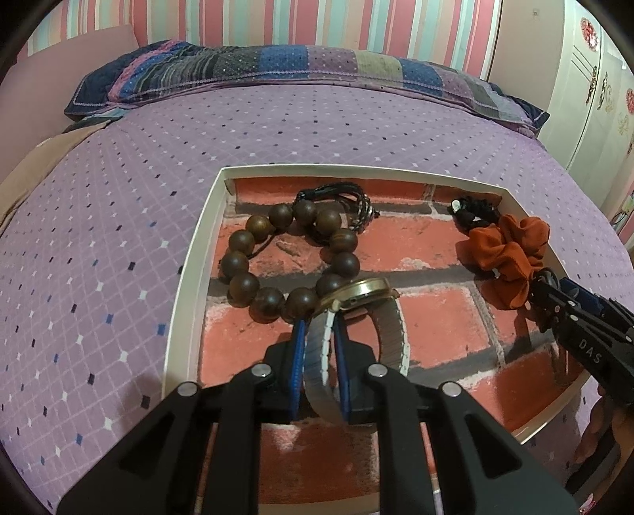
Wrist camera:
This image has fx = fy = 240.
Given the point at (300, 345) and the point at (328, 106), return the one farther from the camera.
the point at (328, 106)

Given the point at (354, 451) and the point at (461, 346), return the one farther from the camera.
the point at (461, 346)

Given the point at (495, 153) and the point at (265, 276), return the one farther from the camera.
the point at (495, 153)

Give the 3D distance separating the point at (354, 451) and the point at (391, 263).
134 millimeters

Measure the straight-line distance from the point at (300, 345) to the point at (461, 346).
118 millimeters

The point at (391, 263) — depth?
182 millimeters

